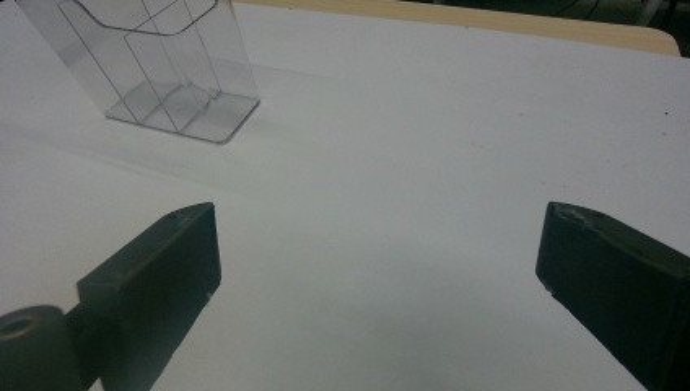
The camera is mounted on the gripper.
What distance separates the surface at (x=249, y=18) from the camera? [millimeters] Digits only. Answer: 402
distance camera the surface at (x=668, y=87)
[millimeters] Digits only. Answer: 273
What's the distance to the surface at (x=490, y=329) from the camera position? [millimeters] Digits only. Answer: 171
